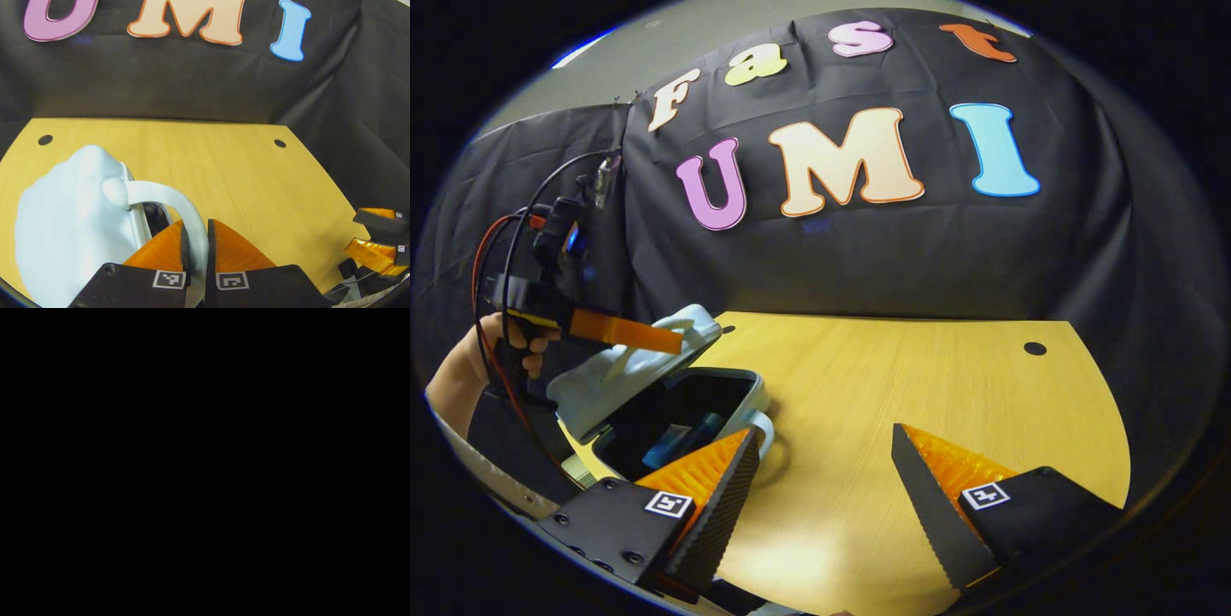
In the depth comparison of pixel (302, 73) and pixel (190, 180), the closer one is pixel (190, 180).
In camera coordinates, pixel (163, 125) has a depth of 622 mm.
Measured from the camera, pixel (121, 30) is 351 mm away.
